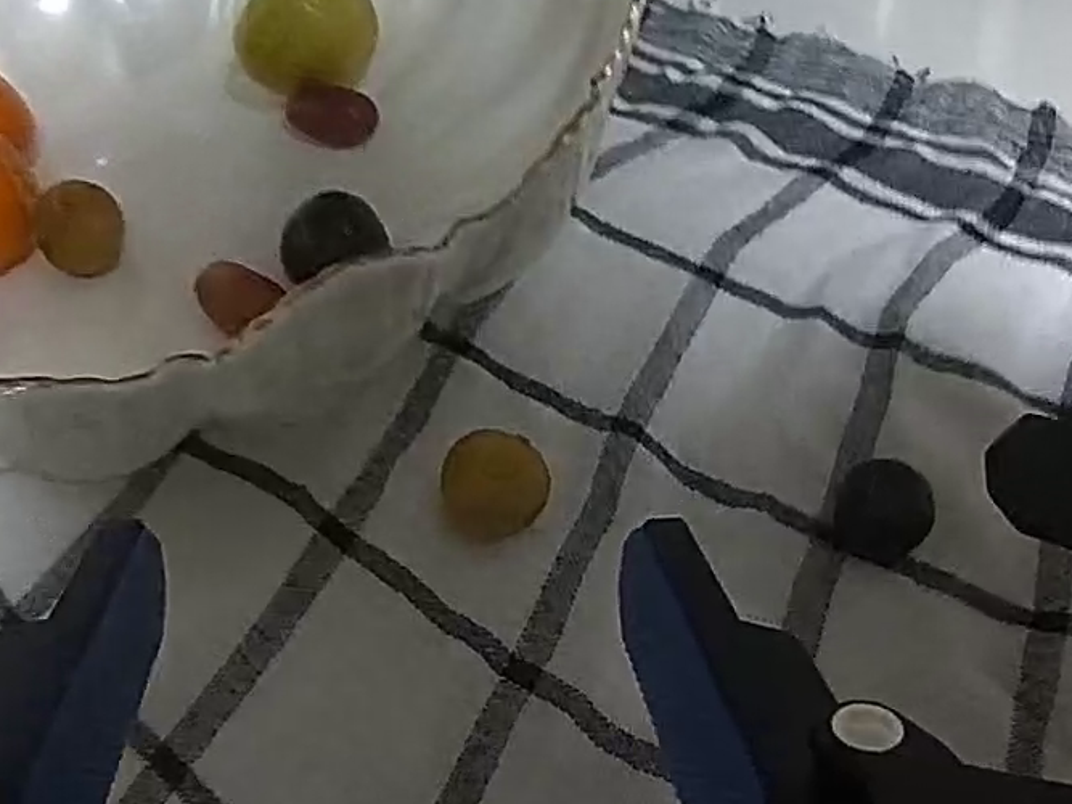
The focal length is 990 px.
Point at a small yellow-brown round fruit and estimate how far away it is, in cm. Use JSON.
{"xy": [495, 479], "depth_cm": 19.6}
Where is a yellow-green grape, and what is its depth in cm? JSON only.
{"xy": [307, 21], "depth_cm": 30.8}
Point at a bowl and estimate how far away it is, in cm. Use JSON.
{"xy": [503, 50], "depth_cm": 29.6}
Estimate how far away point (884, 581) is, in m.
0.177
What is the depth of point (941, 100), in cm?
29.5
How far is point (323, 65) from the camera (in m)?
0.313
